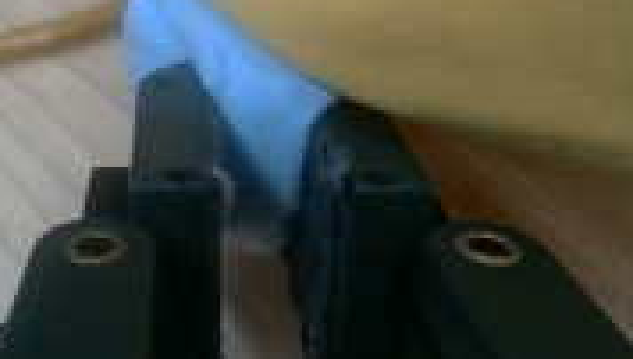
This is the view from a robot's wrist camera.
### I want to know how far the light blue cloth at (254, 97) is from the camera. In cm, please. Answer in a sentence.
Looking through the camera, the light blue cloth at (254, 97) is about 9.3 centimetres away.

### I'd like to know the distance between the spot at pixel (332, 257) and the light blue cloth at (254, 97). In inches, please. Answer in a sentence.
A string stretched from the spot at pixel (332, 257) to the light blue cloth at (254, 97) would measure 0.9 inches.

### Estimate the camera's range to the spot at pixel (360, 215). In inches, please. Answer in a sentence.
The spot at pixel (360, 215) lies at roughly 3.1 inches from the camera.

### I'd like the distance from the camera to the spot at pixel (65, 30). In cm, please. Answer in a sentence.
The camera sees the spot at pixel (65, 30) at a depth of 13.5 centimetres.

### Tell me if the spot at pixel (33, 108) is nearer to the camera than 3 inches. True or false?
false

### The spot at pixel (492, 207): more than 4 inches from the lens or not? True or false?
true

